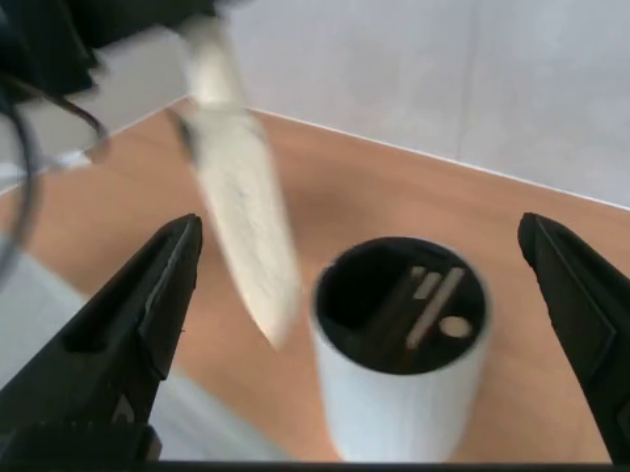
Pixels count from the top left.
Is the distance from the camera to the spot at 389,329 greater than the distance to the spot at 330,196?

no

Is the spot at 491,414 less than 100 cm away from where the picture was taken?

yes

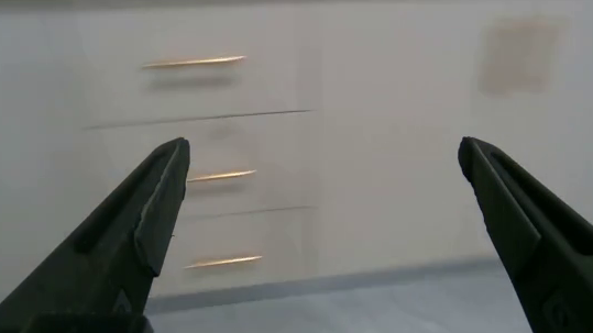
Is the distance from the camera to the spot at 199,290 greater than the distance to the spot at 326,121?

yes

Is the spot at 127,17 less than 33 cm away from where the picture was taken?

no

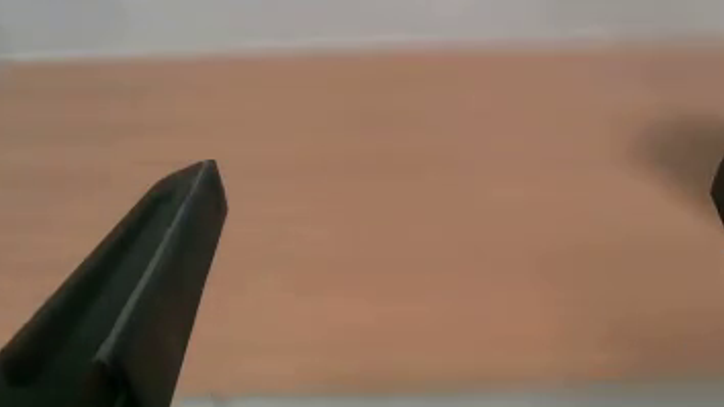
Is the distance from the camera to the spot at 48,15 greater than the distance to the spot at 553,397?

yes

Is the spot at 408,183 less than 96 cm away from where the picture was taken?

yes

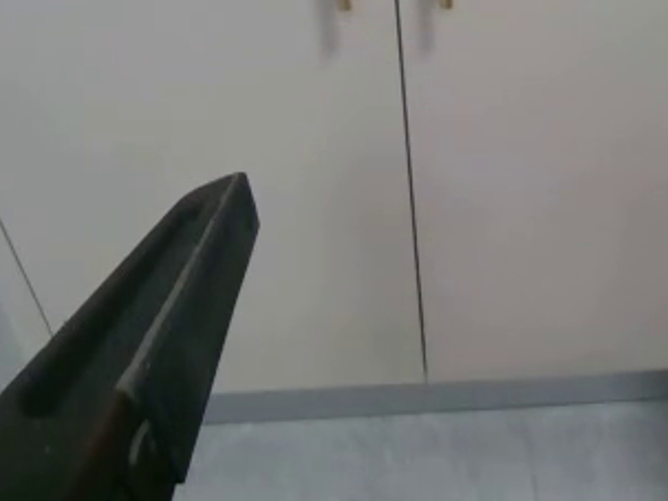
Is the distance from the camera to the spot at 558,491 greater than the distance to the spot at 437,259?

yes

Is the spot at 583,270 less than 47 cm away from where the picture was taken?

no

